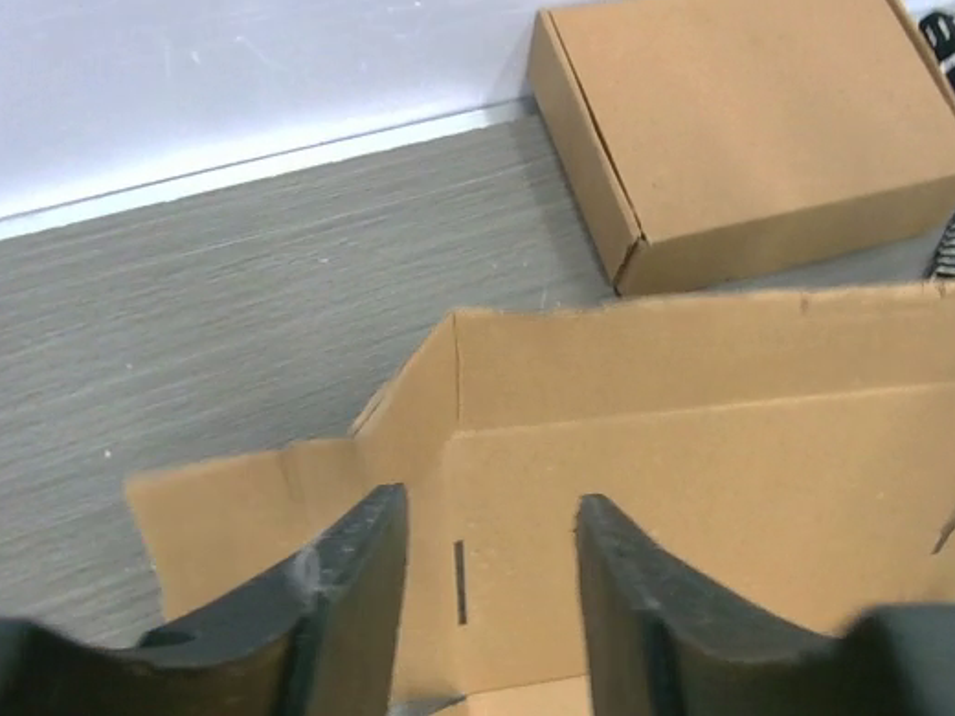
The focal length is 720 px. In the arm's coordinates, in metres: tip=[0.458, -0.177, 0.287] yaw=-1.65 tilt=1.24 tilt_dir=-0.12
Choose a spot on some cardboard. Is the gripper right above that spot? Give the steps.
Cardboard: pixel (774, 125)
Spot straight below the gripper: (430, 612)
Gap right in the image: about 0.208 m
Gap up in the image: about 0.301 m
Image right, in the arm's axes = (cos(yaw), sin(yaw)) = (cos(-1.65), sin(-1.65)) = (-0.079, -0.997)
Image up, in the arm's axes = (-sin(yaw), cos(yaw)) = (0.997, -0.079)
Move = gap right * image right + gap up * image up = 0.208 * (-0.079, -0.997) + 0.301 * (0.997, -0.079) = (0.284, -0.231) m
New position = tip + move = (0.458, -0.177) + (0.284, -0.231) = (0.742, -0.408) m
Length of the move = sqrt(0.284^2 + (-0.231)^2) = 0.366 m
Lined up (within 0.02 m)? 0.366 >= 0.02, so no
